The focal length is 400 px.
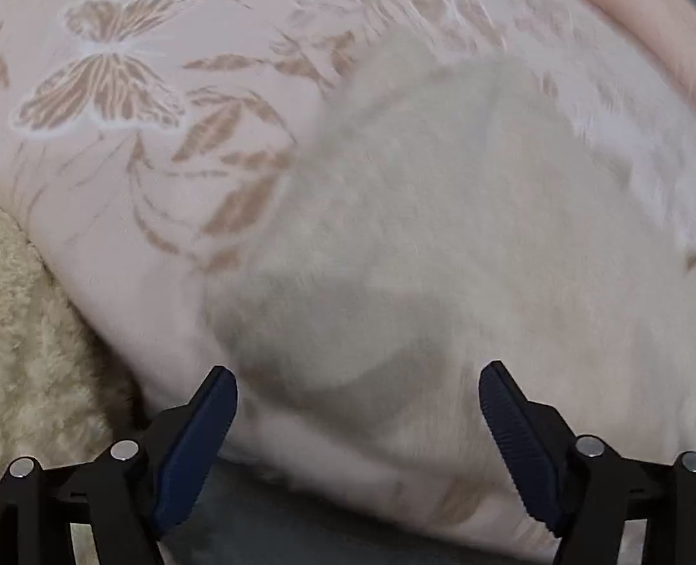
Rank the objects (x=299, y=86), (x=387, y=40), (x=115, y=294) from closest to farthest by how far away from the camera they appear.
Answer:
1. (x=115, y=294)
2. (x=299, y=86)
3. (x=387, y=40)

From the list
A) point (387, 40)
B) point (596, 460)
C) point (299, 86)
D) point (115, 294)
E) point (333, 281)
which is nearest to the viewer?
point (596, 460)

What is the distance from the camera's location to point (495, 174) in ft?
0.738

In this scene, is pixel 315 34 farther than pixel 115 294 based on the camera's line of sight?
Yes

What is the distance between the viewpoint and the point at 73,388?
116 millimetres

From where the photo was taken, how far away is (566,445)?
0.073 meters

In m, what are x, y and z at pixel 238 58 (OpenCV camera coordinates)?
(-0.059, -0.117, 0.181)

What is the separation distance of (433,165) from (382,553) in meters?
0.204

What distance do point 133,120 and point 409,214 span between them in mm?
137

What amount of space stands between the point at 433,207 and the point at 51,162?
18.2 centimetres

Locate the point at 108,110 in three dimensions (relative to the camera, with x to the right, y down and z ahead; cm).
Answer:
(-11.0, -7.7, 14.5)

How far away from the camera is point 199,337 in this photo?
0.453 feet

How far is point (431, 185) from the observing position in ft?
0.652

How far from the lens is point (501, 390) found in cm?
9.9

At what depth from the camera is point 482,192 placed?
0.700ft

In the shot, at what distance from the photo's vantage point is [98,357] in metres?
0.141

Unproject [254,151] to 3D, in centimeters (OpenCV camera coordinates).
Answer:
(-4.1, -5.7, 16.5)

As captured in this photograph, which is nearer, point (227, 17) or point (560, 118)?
point (227, 17)

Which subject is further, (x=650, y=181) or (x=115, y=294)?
(x=650, y=181)

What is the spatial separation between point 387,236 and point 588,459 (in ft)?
0.425

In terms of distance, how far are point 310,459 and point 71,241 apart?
0.126m

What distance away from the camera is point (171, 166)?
0.149 m

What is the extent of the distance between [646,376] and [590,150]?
0.697 ft
